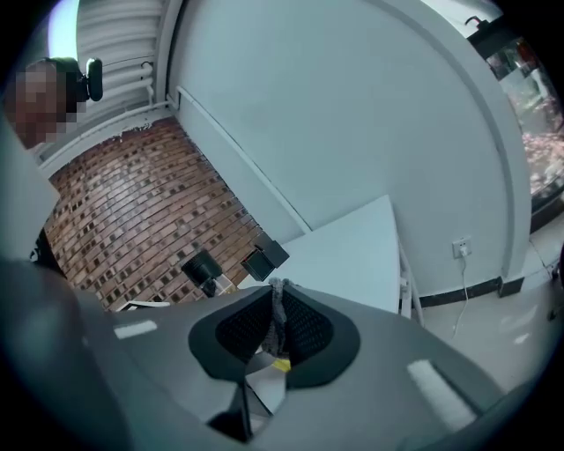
(1) Depth to the cloth at pixel (x=276, y=321), please. Answer in a sentence.
Solution: In this image, the depth of the cloth at pixel (x=276, y=321) is roughly 94mm.
(2) Quick check: how far is the cloth at pixel (x=276, y=321) from point (x=379, y=154)? Answer in a sentence.
Solution: The distance separating the cloth at pixel (x=276, y=321) and point (x=379, y=154) is roughly 494mm.
(3) Next: point (x=338, y=149) or point (x=379, y=154), which is closer to the camera? Answer in a sentence.
Solution: Of point (x=338, y=149) and point (x=379, y=154), the lower depth value goes to point (x=379, y=154).
(4) Compute the depth of point (x=351, y=219) in camera coordinates. Answer in a sentence.
Solution: The distance between the lens and point (x=351, y=219) is 448mm.
(5) what is distance of point (x=281, y=227) to the camera
Answer in a sentence.
Solution: Point (x=281, y=227) lies at roughly 855mm from the camera.
(6) 1000mm — is point (x=329, y=209) closer than that to the camera?
Solution: Yes
(7) Seen from the camera, which is farther off, point (x=196, y=147) or point (x=270, y=172)? Answer in a sentence.
Solution: Of the two, point (x=196, y=147) and point (x=270, y=172), the farther is point (x=196, y=147).
